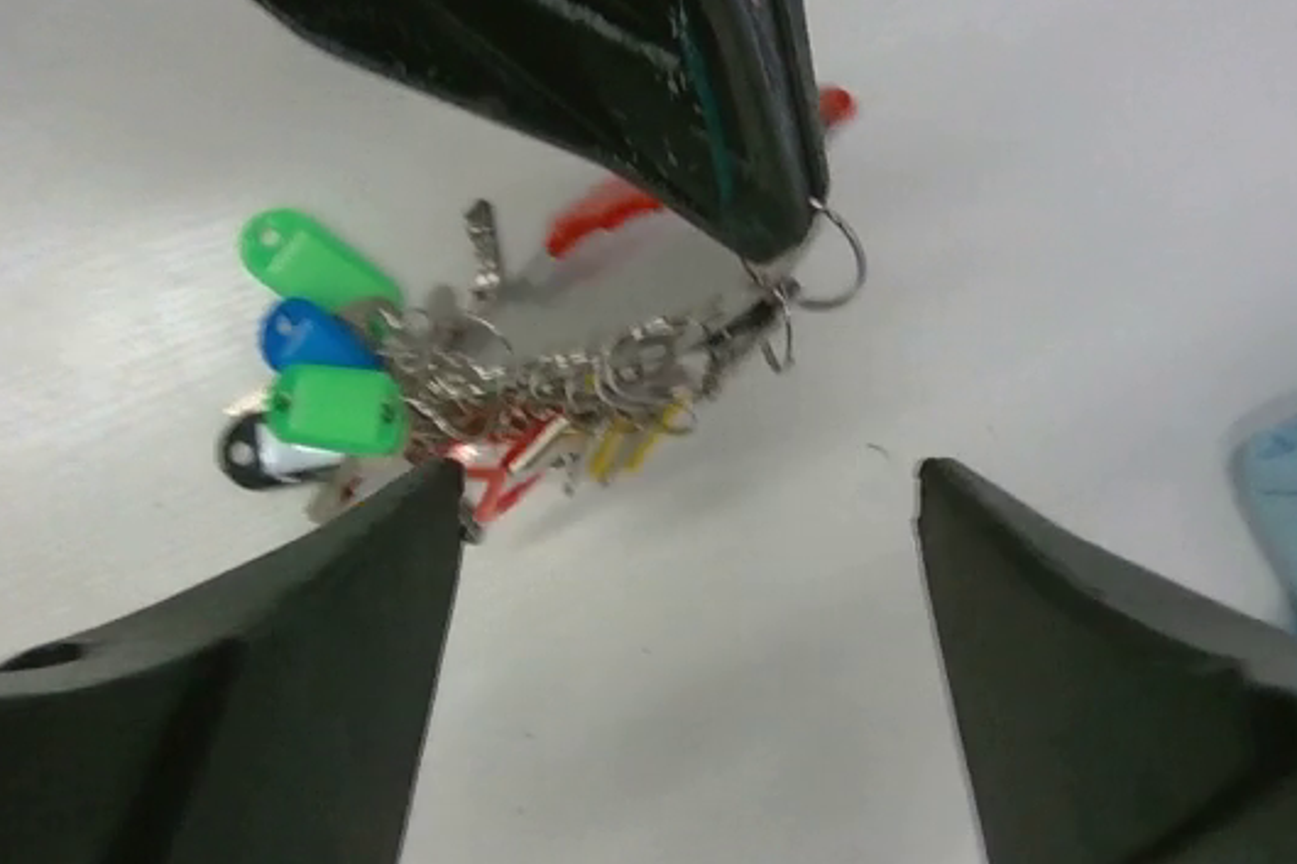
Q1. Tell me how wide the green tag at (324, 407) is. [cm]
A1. 2.1 centimetres.

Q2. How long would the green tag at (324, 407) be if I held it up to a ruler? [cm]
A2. 3.7 centimetres.

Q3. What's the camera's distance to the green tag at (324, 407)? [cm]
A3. 24.5 centimetres.

